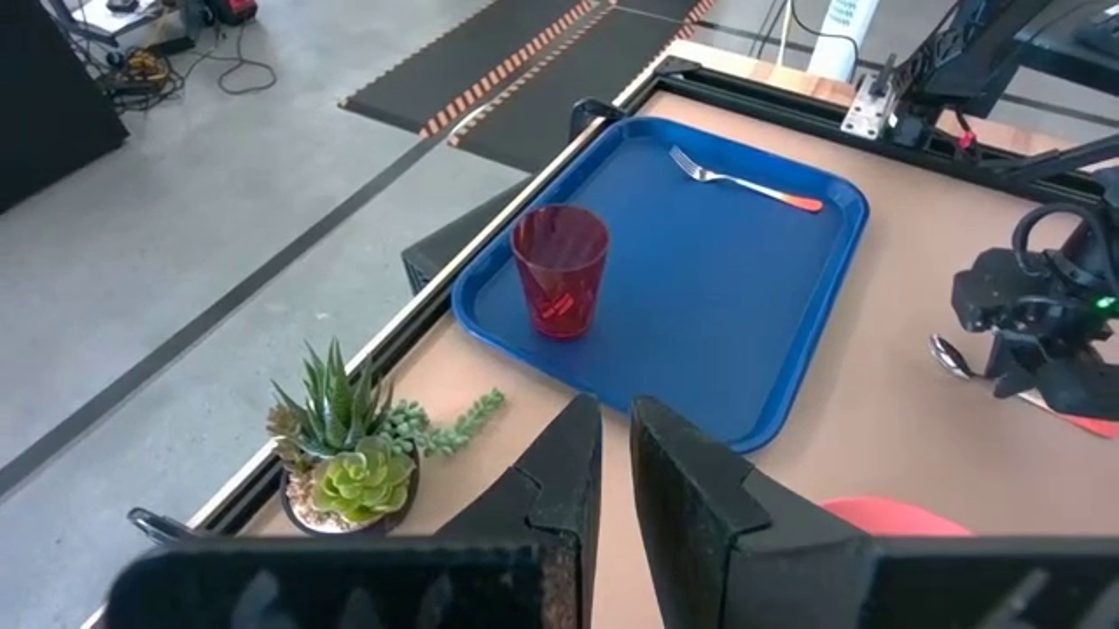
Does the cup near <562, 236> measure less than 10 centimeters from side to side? Yes.
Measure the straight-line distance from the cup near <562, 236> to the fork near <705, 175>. 32.0 centimeters.
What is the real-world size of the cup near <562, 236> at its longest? 13.3 centimeters.
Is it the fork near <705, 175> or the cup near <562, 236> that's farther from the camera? The fork.
